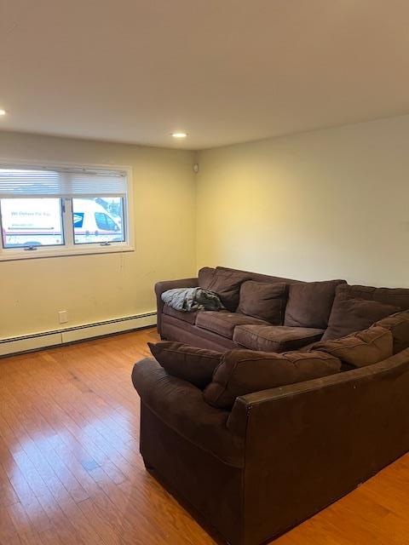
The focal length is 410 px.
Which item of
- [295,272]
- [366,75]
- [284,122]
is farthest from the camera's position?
[295,272]

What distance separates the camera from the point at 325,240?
3.94 metres

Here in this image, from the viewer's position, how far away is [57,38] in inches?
67.2

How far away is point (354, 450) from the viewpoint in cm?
208

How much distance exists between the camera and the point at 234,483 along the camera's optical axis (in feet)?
5.58

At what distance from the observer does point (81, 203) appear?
15.0 feet

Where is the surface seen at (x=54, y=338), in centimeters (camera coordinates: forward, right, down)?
(446, -165, 73)

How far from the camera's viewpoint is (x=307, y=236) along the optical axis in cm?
411

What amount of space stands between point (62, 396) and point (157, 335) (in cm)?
166

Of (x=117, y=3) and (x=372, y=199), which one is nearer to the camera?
(x=117, y=3)

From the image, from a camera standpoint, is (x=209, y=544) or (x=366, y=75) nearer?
(x=209, y=544)

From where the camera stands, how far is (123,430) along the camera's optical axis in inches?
111

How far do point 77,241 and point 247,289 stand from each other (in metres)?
2.00

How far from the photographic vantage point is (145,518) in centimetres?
202

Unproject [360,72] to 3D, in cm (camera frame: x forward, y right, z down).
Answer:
(216, 83, -106)

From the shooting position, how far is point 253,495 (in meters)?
1.71

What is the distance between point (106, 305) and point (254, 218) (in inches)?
80.0

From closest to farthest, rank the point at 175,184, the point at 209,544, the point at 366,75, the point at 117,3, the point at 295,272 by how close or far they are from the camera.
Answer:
the point at 117,3 < the point at 209,544 < the point at 366,75 < the point at 295,272 < the point at 175,184

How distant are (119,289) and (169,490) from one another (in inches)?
119

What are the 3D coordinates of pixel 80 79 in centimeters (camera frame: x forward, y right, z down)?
(225, -69, -107)

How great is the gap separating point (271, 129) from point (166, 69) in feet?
6.18

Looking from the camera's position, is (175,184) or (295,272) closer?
(295,272)

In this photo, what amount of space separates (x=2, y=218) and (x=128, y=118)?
177cm
